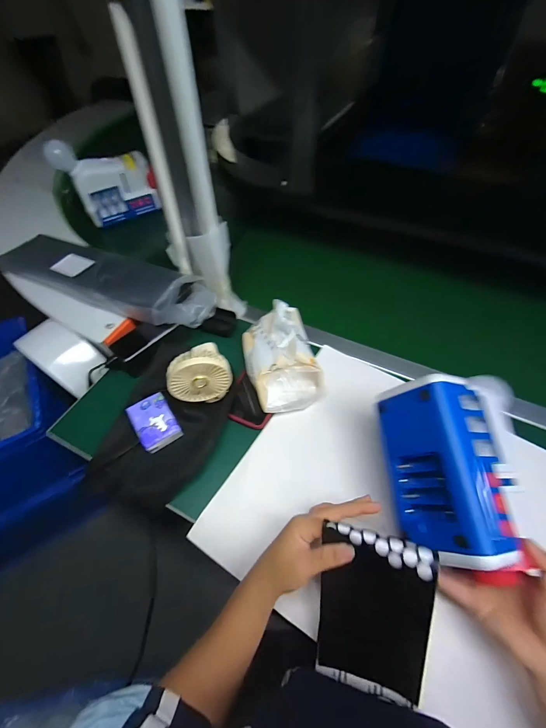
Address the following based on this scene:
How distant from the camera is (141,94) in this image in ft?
1.231

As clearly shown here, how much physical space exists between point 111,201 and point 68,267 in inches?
13.09

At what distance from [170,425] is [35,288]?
422 millimetres

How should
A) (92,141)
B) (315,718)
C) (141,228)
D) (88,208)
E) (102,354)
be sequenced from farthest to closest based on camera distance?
(92,141) → (141,228) → (88,208) → (102,354) → (315,718)

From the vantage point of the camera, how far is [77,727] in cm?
26.7

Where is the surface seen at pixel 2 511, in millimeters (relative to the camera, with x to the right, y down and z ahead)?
(-1004, 545, 1127)

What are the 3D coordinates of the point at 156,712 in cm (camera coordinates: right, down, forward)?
(-10.7, 32.0, 27.9)

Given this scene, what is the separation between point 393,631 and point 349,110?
1.954 metres

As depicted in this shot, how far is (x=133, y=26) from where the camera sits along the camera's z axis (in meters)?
0.330

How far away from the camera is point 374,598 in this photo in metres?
0.347

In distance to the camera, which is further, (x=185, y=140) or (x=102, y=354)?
(x=102, y=354)

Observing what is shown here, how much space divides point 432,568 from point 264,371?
291mm

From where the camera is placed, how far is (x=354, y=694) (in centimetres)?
28.6

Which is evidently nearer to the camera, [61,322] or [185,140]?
[185,140]

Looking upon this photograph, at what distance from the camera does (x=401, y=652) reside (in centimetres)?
32.6

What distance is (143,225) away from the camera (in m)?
0.878

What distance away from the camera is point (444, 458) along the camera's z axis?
0.980 ft

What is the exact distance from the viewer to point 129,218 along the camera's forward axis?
0.856 m

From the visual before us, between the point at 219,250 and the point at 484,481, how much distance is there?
1.579ft

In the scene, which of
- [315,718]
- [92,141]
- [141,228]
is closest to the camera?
[315,718]

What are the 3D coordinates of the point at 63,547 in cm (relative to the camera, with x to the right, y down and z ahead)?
(-85.3, 75.0, 124.0)

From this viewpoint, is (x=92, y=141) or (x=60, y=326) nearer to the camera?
(x=60, y=326)

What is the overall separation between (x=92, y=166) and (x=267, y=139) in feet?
2.108
